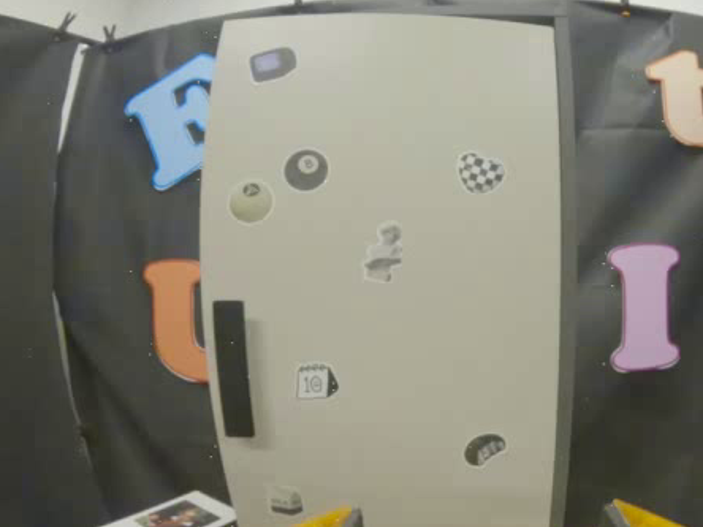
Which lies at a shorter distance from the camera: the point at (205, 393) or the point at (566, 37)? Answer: the point at (566, 37)
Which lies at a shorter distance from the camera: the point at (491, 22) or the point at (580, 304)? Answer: the point at (491, 22)
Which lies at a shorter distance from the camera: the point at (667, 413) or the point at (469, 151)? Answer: the point at (469, 151)
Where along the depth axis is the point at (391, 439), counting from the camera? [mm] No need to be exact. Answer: 486 millimetres
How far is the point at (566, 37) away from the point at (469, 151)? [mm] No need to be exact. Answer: 202 millimetres
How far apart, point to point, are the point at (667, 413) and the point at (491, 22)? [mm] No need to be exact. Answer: 945 millimetres
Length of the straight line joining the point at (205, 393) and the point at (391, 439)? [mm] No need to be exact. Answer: 731 millimetres
